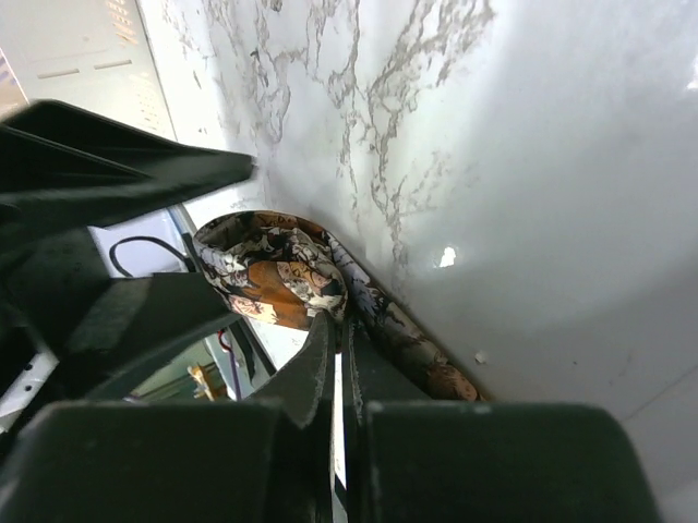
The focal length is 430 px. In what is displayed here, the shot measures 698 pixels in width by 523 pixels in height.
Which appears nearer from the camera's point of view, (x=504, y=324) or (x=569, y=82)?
(x=569, y=82)

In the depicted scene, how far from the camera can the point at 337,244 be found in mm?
145

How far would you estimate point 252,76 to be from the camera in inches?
6.28

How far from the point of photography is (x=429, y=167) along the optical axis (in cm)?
9.1

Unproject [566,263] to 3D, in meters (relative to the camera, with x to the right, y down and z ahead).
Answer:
(0.036, 0.000, 0.070)

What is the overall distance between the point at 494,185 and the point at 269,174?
123mm

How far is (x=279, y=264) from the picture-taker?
0.144 m

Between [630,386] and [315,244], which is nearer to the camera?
[630,386]

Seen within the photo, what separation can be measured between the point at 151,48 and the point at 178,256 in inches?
11.44

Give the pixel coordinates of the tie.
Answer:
(278, 272)

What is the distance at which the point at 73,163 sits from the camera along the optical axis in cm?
14.1

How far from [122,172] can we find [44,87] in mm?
222

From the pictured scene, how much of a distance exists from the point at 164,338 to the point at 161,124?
0.784 ft

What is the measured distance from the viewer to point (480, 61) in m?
0.070

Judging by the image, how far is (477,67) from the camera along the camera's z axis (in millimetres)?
71

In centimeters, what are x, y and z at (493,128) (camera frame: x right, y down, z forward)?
(2.5, -2.3, 7.3)

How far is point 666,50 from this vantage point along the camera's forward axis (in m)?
0.048

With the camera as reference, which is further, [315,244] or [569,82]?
[315,244]
